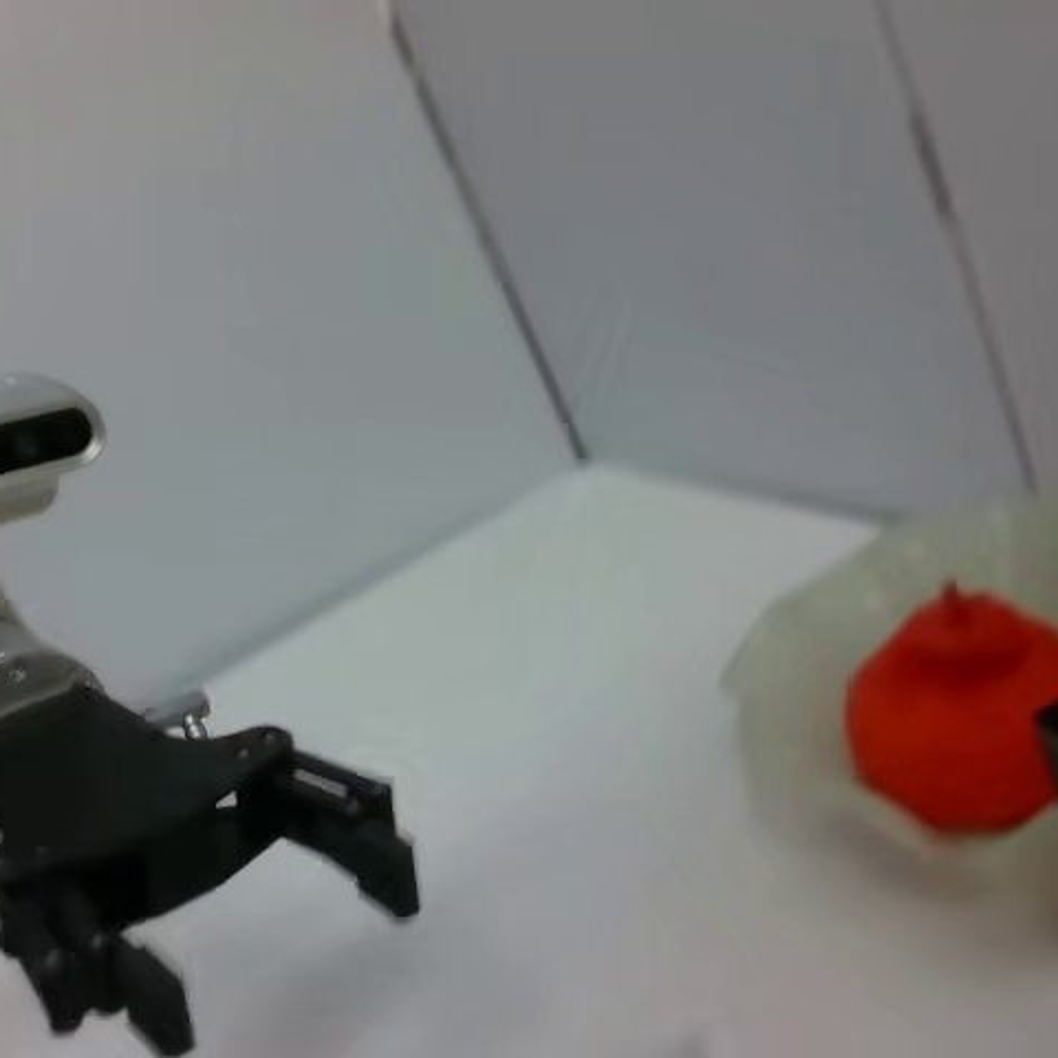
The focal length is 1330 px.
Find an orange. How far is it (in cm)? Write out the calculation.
Position in the image: (951, 717)
Edge pixels: (945, 834), (961, 590)
Span in the image = √((961 - 945)² + (834 - 590)²) = 245 px
Real span ≈ 8.5 cm
Depth = focal length × real span / span in the image = 1330 × 8.5 / 245 = 46.1 cm
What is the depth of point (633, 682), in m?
0.652
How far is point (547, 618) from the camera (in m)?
0.752
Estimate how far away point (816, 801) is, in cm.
51.6
